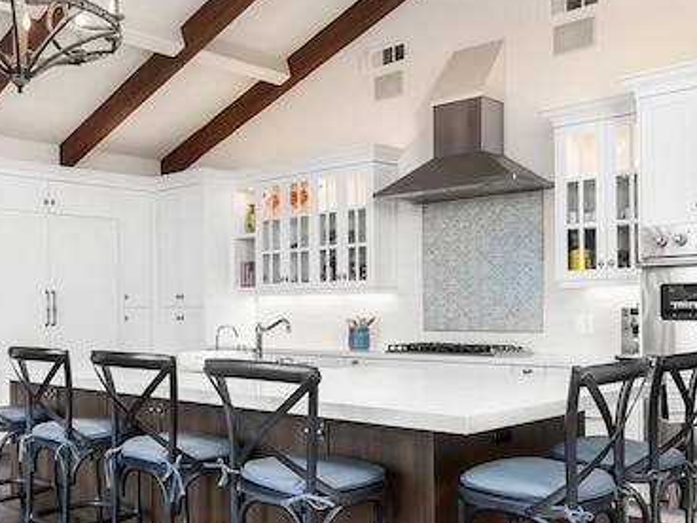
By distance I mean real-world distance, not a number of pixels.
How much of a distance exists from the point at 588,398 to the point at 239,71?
4.20 m

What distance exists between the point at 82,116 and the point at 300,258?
236 cm

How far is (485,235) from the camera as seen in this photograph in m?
6.16

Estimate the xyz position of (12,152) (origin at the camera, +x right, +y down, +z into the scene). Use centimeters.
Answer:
(-302, -98, 715)

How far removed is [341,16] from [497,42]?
144cm

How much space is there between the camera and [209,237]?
7.25m

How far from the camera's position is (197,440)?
10.4ft

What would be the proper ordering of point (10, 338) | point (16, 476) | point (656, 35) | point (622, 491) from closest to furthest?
1. point (622, 491)
2. point (16, 476)
3. point (656, 35)
4. point (10, 338)

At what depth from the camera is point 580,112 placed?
5.30m

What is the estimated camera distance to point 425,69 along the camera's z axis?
6.63 meters

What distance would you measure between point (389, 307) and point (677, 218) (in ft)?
8.45

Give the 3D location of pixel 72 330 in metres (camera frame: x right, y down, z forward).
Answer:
(-2.38, 0.60, 6.93)

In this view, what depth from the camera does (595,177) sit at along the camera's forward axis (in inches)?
207

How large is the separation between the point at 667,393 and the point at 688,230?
891mm

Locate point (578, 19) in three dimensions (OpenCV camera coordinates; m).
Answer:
(1.55, -1.64, 5.82)

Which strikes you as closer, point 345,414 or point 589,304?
point 345,414

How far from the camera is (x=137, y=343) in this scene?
24.4 ft

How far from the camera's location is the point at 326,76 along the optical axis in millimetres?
7271

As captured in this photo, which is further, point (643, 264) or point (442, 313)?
point (442, 313)

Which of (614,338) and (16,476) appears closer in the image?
(16,476)

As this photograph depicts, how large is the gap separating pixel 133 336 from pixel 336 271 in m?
2.12

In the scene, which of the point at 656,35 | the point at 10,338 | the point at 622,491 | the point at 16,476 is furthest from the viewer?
the point at 10,338

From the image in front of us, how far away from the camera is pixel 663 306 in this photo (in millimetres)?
4640
